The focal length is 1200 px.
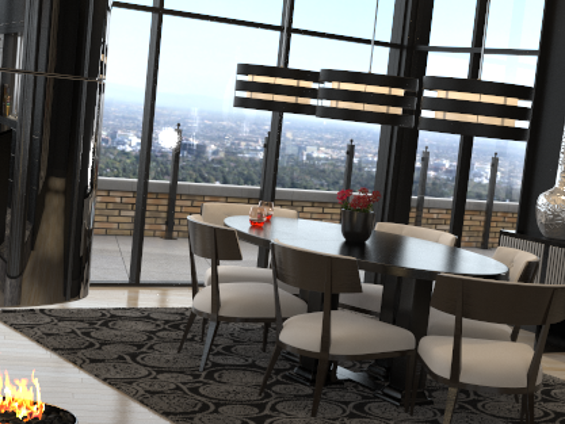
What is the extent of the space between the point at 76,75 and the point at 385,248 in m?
3.42

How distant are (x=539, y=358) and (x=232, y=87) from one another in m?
4.49

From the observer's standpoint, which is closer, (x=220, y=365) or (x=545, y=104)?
(x=220, y=365)

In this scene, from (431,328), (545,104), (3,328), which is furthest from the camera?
(545,104)

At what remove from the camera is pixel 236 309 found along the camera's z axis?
20.9 ft

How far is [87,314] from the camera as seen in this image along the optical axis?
300 inches

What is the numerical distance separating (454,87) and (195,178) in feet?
12.9

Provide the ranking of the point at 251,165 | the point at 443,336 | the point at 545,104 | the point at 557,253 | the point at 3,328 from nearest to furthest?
the point at 443,336 < the point at 3,328 < the point at 557,253 < the point at 545,104 < the point at 251,165

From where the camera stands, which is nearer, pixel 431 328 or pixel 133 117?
pixel 431 328

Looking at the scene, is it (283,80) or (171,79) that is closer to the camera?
(283,80)

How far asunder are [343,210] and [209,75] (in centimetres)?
294

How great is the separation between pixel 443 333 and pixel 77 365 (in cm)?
192

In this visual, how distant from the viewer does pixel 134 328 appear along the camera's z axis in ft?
24.1

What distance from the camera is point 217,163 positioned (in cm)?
925

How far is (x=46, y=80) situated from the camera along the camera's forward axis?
3.05m

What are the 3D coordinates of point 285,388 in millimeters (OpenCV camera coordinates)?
(15, 914, 6179)

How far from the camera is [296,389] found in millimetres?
6169

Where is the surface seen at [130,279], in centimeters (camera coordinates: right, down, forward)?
(-113, 51, 899)

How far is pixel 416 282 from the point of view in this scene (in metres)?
6.02

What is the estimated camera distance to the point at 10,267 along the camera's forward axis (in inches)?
120

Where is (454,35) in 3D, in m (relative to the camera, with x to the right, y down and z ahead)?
(1.38, -1.41, 9.57)

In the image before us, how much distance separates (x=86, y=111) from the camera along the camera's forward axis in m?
3.18

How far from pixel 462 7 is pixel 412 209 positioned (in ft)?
5.55
